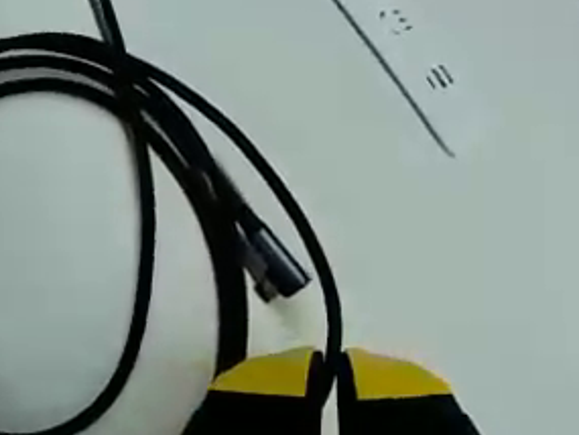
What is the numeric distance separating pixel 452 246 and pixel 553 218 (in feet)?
0.382

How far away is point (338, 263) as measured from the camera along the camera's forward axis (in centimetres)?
16.8

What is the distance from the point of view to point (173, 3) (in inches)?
6.73

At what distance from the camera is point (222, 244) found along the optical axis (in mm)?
146

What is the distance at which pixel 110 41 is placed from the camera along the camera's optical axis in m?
0.151

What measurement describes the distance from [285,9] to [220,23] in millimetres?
41

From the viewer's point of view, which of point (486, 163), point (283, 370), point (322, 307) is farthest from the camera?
point (486, 163)

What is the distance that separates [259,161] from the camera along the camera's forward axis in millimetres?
147

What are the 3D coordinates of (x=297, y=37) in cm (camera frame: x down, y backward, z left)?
(-8.8, -19.8, -0.3)

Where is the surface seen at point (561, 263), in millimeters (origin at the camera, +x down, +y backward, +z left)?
(35, -243, -179)

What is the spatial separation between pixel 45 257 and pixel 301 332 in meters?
0.091

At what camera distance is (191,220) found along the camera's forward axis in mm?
147

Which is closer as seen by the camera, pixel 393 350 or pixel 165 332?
pixel 165 332

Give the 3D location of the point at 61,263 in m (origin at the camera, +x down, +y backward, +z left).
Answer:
(0.016, -0.122, 0.072)

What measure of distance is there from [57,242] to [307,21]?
6.32 inches

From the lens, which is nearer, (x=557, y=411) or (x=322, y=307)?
(x=322, y=307)

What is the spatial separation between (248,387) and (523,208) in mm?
217

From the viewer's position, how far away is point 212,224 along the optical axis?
0.149 meters

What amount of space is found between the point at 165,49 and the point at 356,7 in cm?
12.4

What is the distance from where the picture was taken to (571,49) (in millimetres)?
412

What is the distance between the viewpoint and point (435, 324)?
18.0 centimetres

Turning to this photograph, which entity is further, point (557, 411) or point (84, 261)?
point (557, 411)

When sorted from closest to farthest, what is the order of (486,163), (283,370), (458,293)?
(283,370) < (458,293) < (486,163)
